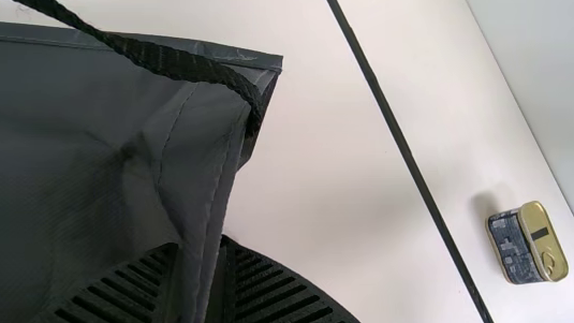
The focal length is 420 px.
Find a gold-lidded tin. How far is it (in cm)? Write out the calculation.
Position in the image: (527, 247)
Edges: (512, 210), (541, 282)
Size in the image = sqrt((541 - 512)^2 + (282 - 210)^2) = 78 px
Real size: about 9.2 cm
Depth = focal length * real size / size in the image = 420 * 9.2 / 78 = 49.5 cm
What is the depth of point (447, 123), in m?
0.561
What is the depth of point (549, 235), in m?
0.522
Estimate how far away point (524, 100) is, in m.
0.651
